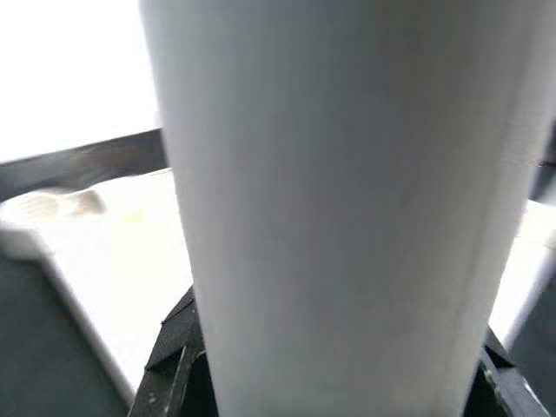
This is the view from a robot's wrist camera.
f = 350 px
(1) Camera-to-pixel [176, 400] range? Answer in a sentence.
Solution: The camera sees pixel [176, 400] at a depth of 5.8 cm.
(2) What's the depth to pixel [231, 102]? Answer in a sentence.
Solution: In this image, the depth of pixel [231, 102] is roughly 4.0 cm.
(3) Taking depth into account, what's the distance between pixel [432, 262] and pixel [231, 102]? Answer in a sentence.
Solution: The distance from pixel [432, 262] to pixel [231, 102] is 3.2 cm.
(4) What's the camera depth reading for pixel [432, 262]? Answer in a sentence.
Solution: Pixel [432, 262] appears at a camera distance of 4.5 cm.
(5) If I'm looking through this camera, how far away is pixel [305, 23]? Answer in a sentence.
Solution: Pixel [305, 23] lies at roughly 3.5 cm from the camera.
